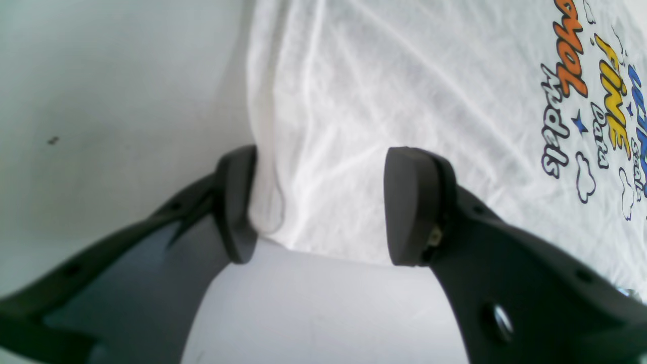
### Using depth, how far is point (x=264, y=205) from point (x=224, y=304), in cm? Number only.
4.2

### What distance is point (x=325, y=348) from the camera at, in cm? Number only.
12.3

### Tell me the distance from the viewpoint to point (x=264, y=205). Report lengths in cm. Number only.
11.8

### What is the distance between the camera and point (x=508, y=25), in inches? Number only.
9.2

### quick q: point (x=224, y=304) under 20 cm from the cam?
Yep.

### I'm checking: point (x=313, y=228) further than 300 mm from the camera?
Nope.

